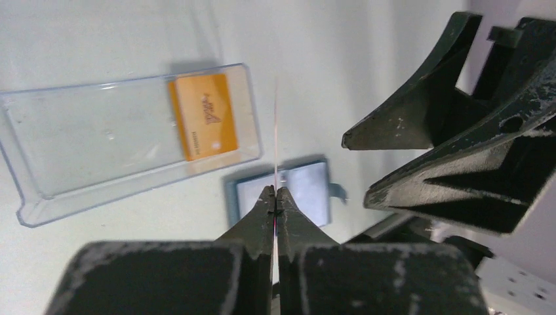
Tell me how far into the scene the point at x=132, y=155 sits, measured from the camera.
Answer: About 28.4 centimetres
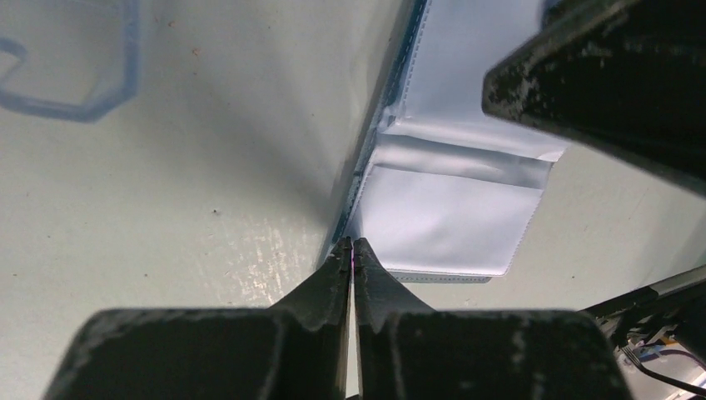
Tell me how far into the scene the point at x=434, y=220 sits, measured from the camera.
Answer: About 16.0 centimetres
